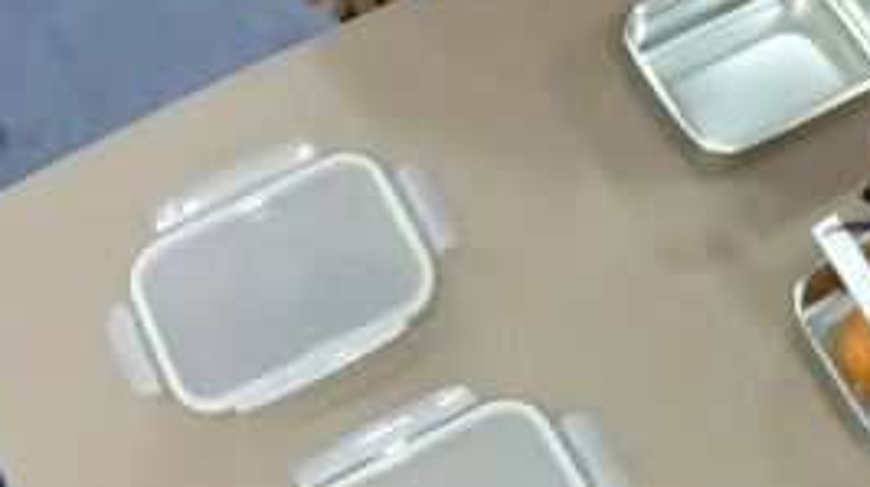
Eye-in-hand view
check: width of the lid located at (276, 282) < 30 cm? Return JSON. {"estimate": true}
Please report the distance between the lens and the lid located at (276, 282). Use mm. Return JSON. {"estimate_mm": 767}
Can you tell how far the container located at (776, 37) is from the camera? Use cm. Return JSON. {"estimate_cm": 82.8}
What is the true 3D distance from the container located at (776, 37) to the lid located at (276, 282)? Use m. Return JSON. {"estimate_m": 0.394}
